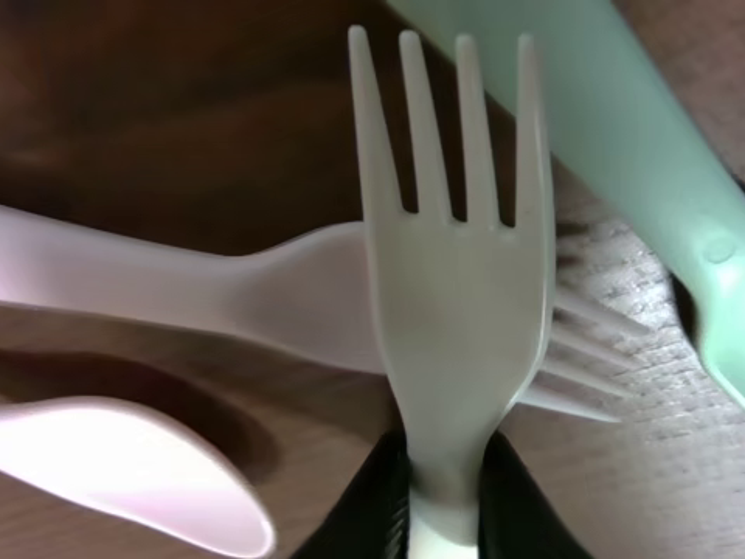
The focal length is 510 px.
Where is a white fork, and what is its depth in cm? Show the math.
Location: (460, 274)
Edges: (373, 296), (553, 279)
Apparent size = sqrt((553 - 373)^2 + (296 - 279)^2) = 181 px
True size: about 2.6 cm
Depth = focal length * true size / apparent size = 510 * 2.6 / 181 = 7.3 cm
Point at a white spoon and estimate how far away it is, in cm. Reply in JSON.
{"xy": [104, 452], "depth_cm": 8.8}
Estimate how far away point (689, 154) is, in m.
0.066
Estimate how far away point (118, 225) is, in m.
0.078
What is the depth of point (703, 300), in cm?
7.6
